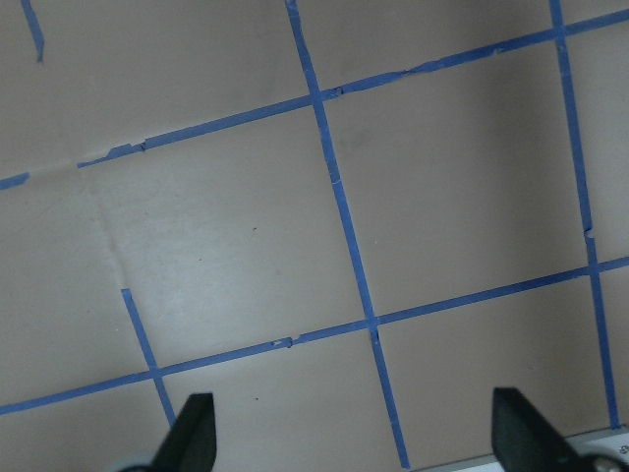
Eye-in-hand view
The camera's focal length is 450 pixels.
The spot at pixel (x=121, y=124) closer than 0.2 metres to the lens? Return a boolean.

False

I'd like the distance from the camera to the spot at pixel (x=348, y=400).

0.509 metres.

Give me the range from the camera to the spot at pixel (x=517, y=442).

0.127 metres.

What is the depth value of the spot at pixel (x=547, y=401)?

0.507 metres.

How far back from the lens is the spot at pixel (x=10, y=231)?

0.474 metres.

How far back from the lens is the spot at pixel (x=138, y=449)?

0.526 metres.

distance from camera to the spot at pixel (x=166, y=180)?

0.461 metres.

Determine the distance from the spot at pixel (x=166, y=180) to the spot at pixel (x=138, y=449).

0.317 metres.

